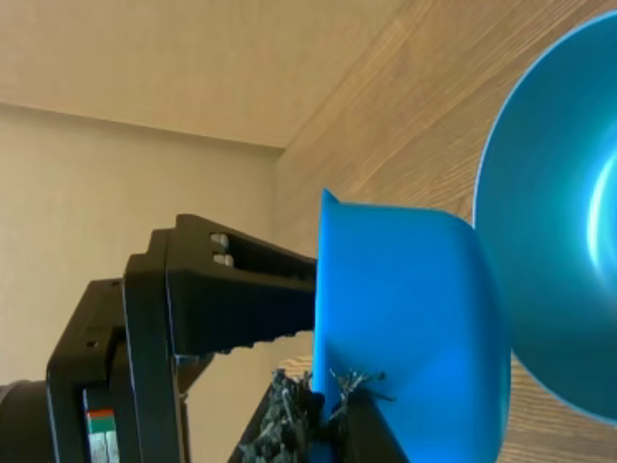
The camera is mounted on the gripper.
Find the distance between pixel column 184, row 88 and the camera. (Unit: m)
0.773 metres
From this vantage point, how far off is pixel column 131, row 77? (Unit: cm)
74.6 centimetres
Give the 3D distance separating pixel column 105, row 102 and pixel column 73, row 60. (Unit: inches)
4.2 inches
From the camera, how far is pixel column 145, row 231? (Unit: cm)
90.4 centimetres
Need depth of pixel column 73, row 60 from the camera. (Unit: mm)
708 millimetres
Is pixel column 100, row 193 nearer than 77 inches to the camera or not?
yes
